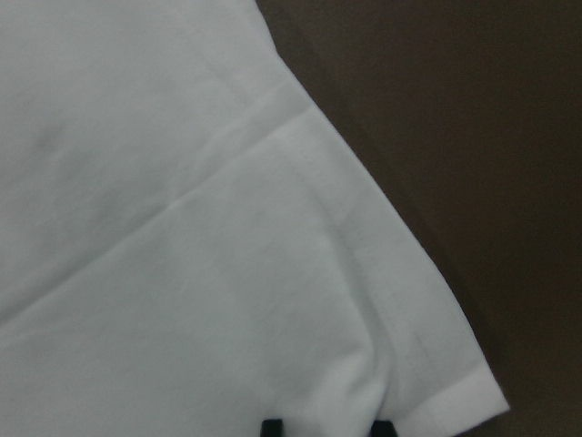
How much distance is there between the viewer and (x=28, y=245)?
146mm

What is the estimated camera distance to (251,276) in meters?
0.149

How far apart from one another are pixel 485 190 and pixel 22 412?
0.593 ft

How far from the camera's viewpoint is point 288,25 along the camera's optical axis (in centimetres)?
16.0

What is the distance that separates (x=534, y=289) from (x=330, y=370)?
0.081m

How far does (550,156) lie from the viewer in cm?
15.9

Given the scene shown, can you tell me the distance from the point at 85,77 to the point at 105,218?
0.170 ft

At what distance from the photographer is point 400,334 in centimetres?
14.7

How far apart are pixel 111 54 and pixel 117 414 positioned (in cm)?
12.7

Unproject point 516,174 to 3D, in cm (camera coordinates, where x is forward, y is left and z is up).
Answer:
(15.8, -8.4, 1.6)

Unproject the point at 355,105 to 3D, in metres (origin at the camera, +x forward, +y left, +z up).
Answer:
(0.158, -0.024, 0.042)

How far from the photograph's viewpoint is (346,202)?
152 millimetres

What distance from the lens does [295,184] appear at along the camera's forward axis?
0.499ft

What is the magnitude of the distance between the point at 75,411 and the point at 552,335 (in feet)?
0.558

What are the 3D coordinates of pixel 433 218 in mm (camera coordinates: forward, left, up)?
(156, -52, 0)

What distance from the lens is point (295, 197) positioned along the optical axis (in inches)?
5.97

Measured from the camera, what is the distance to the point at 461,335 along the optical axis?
0.147 metres

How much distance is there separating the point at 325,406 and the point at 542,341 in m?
0.083
